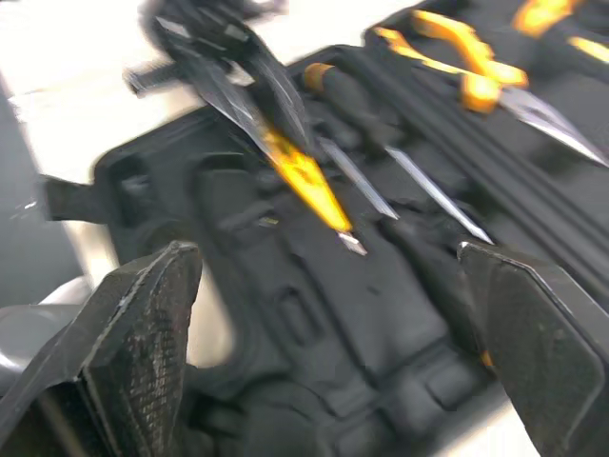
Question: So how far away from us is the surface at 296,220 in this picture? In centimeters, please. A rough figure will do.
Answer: Approximately 21 centimeters

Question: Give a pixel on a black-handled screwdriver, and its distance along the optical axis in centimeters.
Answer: 356,99, 23 centimeters

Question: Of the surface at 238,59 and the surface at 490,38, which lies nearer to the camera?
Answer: The surface at 238,59

